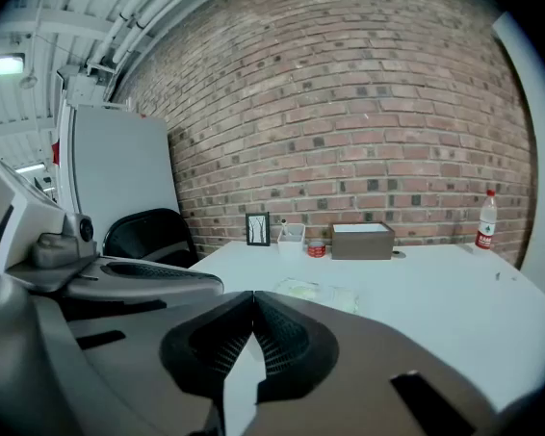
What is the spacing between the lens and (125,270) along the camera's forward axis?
7.8 cm

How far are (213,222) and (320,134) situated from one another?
0.663 metres

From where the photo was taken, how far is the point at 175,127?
27.20 inches

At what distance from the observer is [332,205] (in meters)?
0.539

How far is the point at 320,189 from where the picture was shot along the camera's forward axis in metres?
0.540

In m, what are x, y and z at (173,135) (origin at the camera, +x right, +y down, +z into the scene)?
(-0.595, -0.521, 0.709)

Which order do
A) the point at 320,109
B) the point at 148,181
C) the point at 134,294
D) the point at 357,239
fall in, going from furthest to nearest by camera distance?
the point at 148,181
the point at 320,109
the point at 357,239
the point at 134,294

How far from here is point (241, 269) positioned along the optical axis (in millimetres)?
466

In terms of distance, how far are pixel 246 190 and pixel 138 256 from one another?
568 millimetres

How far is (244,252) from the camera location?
0.591 meters

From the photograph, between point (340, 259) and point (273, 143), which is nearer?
point (340, 259)

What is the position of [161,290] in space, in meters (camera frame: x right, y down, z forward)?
(-0.065, 0.043, 0.066)

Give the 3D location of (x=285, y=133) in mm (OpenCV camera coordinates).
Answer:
(55, -331, 527)

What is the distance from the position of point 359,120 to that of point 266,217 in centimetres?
52.2

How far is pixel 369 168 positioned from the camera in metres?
0.463

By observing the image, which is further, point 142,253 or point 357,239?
point 142,253

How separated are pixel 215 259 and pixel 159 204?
1.383 feet

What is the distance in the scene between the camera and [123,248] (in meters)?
0.400

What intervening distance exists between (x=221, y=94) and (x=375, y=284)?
94.4cm

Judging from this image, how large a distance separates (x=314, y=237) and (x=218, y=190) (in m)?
0.510

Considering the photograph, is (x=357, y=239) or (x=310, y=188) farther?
(x=310, y=188)

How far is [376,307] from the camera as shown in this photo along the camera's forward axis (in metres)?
0.248

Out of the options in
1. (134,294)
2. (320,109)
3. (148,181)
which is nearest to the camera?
(134,294)
